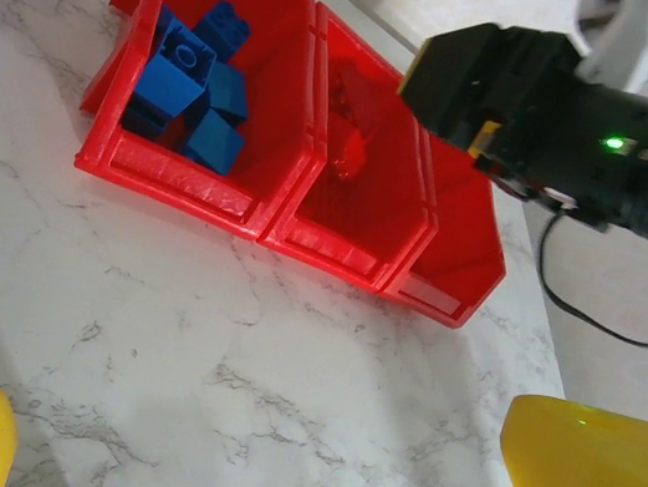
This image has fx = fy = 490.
Before approaching the blue lego at (220,28), the arm must first move 2.9 cm left and 5.1 cm up.
Straight-line range from the fingertips to the blue brick at (173,80): 21.6 cm.
The fingertips would come level with the blue lego at (220,28) after a forward move of 29.9 cm.
